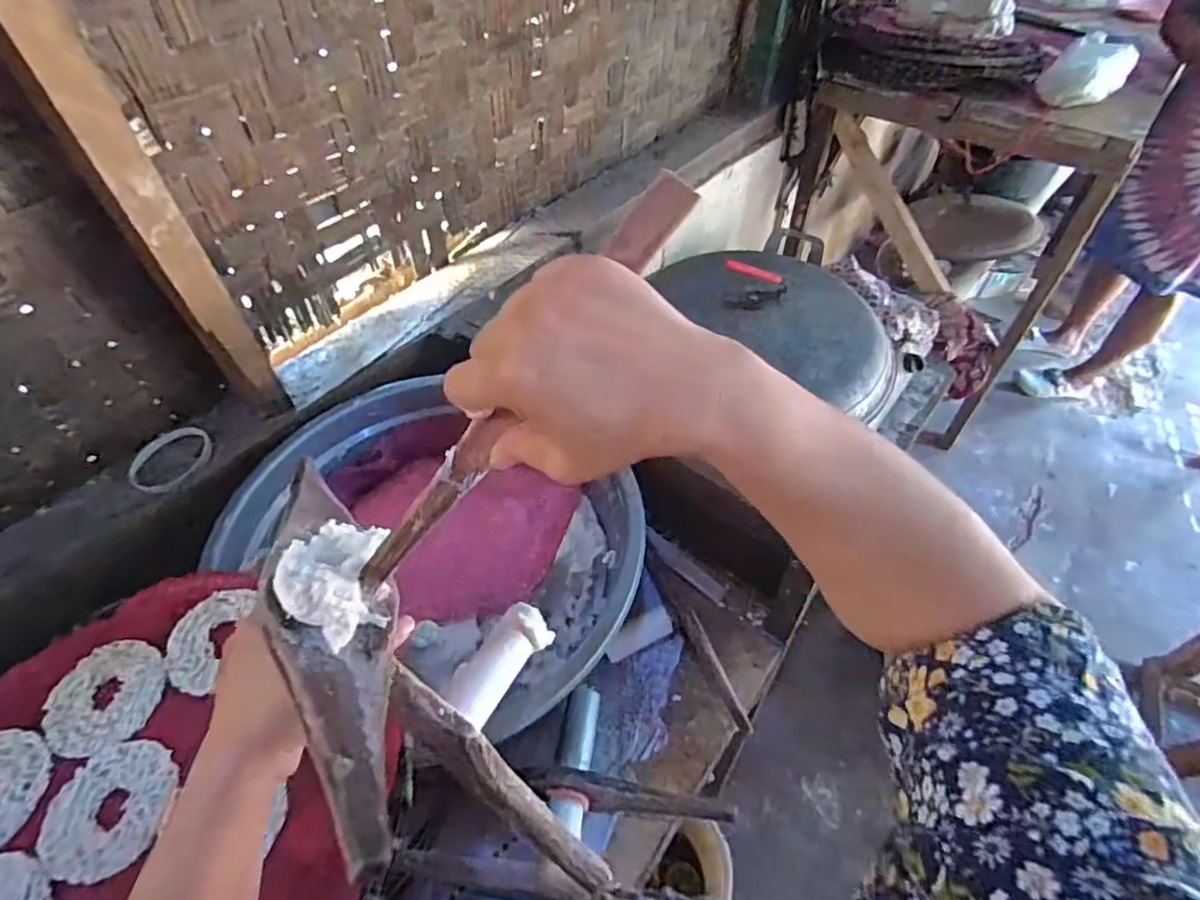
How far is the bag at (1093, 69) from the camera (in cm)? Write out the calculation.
Edges: (1053, 107), (1119, 42)
Physical size ≈ 18.9 cm
Apparent size = √((1119 − 1053)² + (107 − 42)²) = 93 px
Focal length ≈ 610 px
Depth = focal length × physical size / apparent size = 610 × 18.9 / 93 = 124.0 cm
